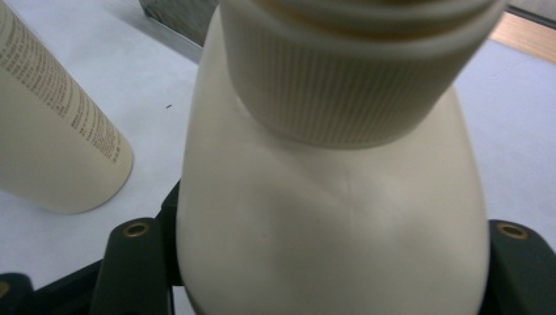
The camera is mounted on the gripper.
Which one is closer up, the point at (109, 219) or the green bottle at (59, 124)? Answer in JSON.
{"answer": "green bottle at (59, 124)"}
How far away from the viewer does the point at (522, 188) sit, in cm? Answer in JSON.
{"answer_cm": 23.7}
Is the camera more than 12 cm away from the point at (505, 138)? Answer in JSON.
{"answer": true}
